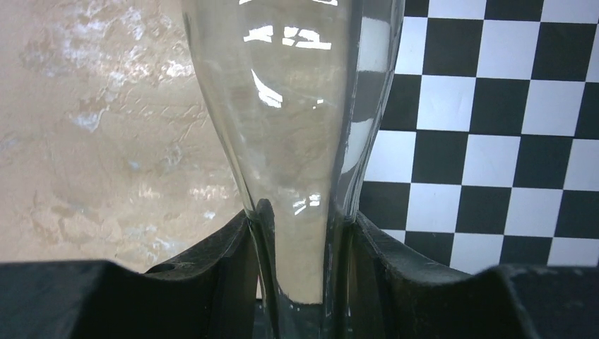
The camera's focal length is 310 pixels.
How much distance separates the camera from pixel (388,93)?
204 mm
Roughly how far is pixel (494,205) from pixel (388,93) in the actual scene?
110 mm
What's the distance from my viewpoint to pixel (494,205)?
216 mm
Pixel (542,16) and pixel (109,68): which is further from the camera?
pixel (109,68)
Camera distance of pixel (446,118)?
206 mm
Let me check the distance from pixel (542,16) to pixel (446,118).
85 mm
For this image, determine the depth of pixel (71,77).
227 mm
